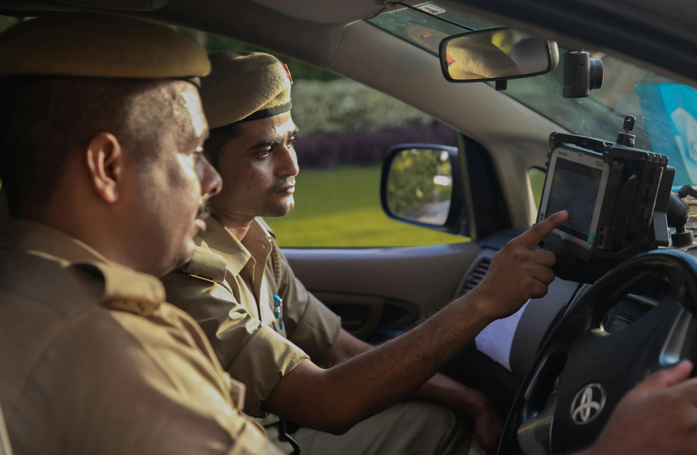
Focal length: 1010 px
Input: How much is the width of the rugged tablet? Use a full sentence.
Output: The rugged tablet has a width of 0.21 meters.
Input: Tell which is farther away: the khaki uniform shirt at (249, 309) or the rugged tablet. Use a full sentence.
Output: In this photo, of the khaki uniform shirt at (249, 309) and the rugged tablet, the more distant one is the khaki uniform shirt.
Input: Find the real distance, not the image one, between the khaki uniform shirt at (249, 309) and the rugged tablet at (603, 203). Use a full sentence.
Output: As the crow flies, the khaki uniform shirt at (249, 309) to the rugged tablet at (603, 203) is 0.75 meters.
